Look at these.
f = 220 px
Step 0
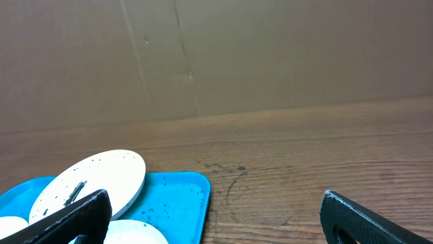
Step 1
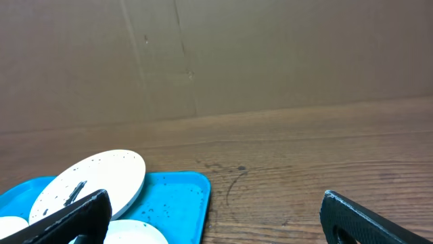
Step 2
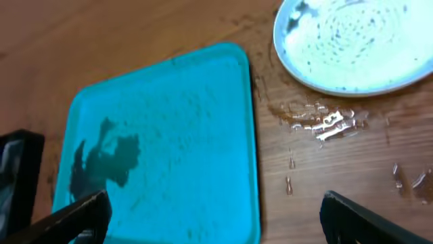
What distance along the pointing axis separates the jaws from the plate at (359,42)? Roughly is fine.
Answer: Approx. 19 centimetres.
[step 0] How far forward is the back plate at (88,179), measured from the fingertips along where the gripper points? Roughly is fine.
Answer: Approx. 26 centimetres.
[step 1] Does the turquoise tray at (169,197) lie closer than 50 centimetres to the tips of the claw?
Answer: Yep.
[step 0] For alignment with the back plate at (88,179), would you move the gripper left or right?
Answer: Left.
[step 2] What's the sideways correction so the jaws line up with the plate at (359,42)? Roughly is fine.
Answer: 16 centimetres right.
